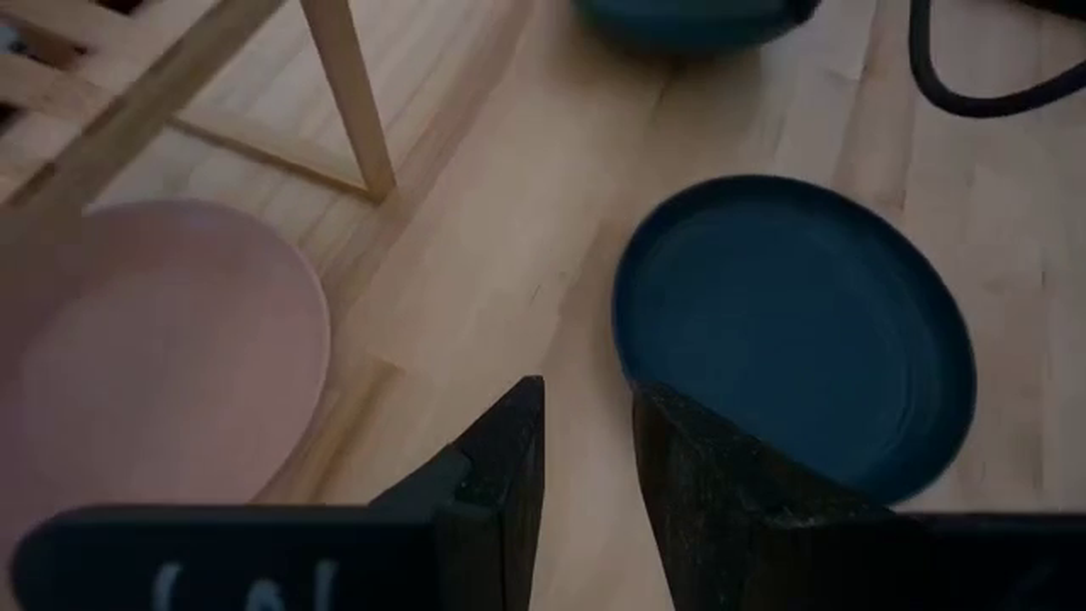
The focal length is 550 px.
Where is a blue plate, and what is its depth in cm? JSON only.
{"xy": [789, 316], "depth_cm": 32.1}
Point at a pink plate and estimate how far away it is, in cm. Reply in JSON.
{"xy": [163, 314], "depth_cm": 30.2}
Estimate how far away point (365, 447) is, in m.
0.282
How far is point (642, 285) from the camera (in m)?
0.318
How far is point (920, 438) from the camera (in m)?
0.285
